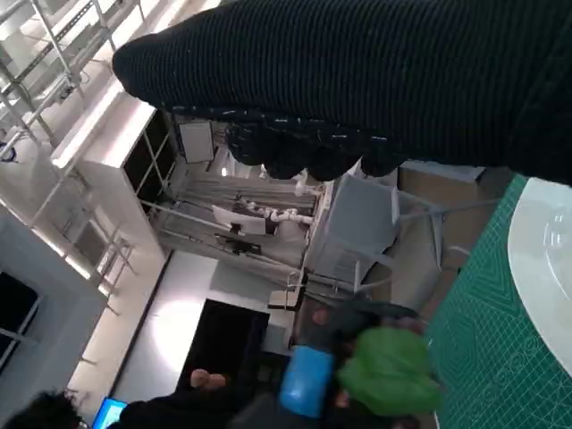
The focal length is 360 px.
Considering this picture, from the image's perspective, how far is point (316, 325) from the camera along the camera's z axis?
0.744 feet

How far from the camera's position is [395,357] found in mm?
195

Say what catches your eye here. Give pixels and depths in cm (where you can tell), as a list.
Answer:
- glove (357,80)
- green leaf (389,370): 19.1 cm

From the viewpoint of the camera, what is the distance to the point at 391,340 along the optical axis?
0.667 feet

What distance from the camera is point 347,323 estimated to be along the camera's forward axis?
0.224 m

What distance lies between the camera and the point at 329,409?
20.6 cm

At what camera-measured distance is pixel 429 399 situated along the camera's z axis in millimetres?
186
